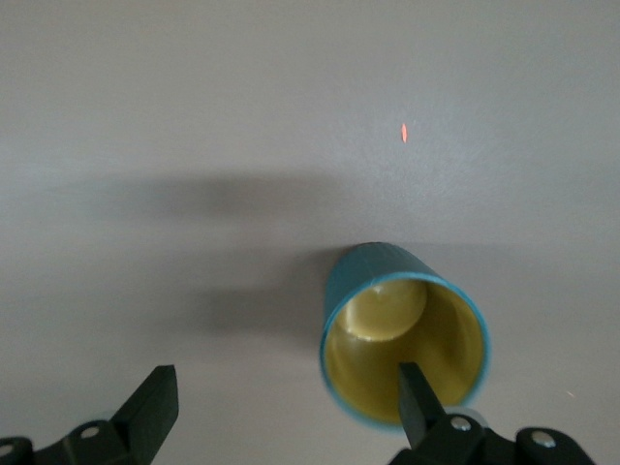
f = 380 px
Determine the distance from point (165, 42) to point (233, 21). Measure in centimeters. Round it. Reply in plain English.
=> The distance of point (165, 42) from point (233, 21) is about 5 cm.
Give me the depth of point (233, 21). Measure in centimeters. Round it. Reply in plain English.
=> Looking through the camera, point (233, 21) is about 24 cm away.
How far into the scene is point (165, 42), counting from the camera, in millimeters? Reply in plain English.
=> Measured from the camera, point (165, 42) is 240 mm away.
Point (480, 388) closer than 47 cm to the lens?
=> Yes.
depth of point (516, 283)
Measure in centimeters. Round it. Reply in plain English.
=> From the lens, point (516, 283) is about 26 cm away.
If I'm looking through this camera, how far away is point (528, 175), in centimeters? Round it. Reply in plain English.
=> Looking through the camera, point (528, 175) is about 25 cm away.
